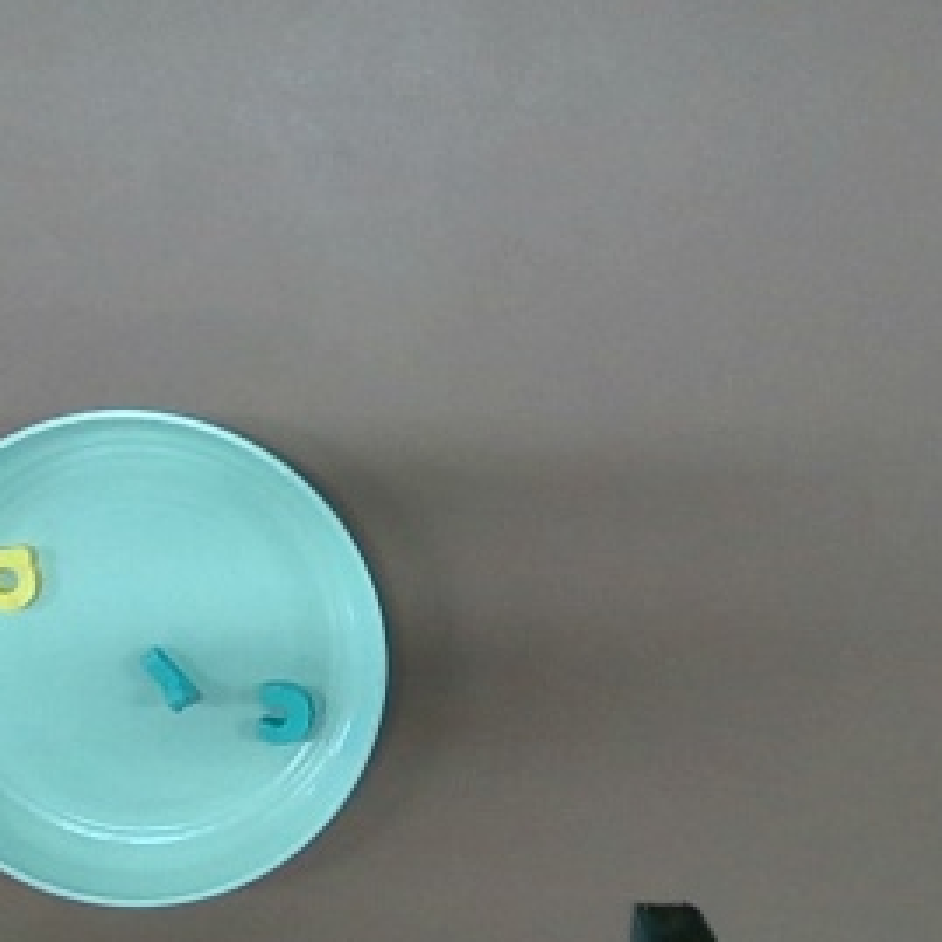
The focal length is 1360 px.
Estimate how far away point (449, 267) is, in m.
0.52
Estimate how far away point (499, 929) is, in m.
0.56
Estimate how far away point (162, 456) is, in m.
0.53
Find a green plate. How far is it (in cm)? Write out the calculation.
Pixel: (180, 537)
Endpoints: (129, 411), (129, 905)
Size in pixels = 905 - 411 = 494 px
Actual size ~ 19.5 cm
Depth = focal length * actual size / size in pixels = 1360 * 19.5 / 494 = 53.7 cm
